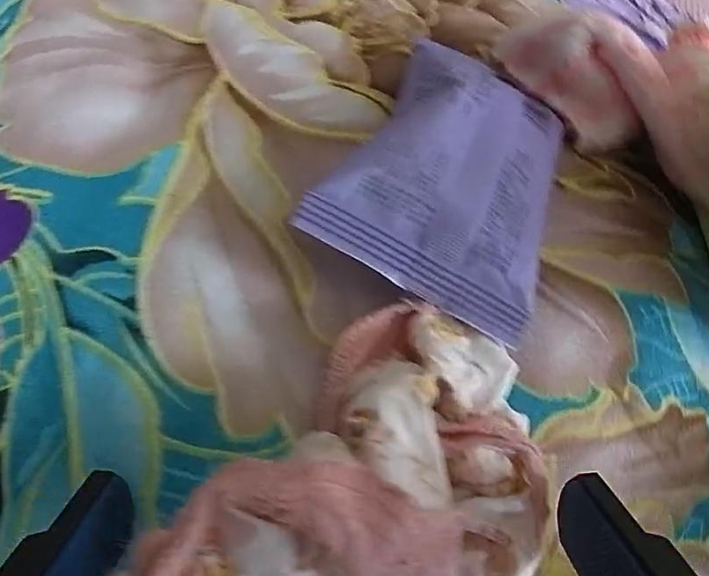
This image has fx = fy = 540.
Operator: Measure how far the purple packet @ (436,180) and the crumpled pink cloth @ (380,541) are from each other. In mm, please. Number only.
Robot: 89
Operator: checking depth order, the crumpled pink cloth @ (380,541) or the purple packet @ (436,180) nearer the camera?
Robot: crumpled pink cloth
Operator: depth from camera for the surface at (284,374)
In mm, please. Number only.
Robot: 131
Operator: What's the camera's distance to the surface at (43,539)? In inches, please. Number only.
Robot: 2.9
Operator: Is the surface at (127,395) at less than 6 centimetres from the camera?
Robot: no
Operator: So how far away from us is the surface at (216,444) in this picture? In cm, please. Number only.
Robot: 11.9
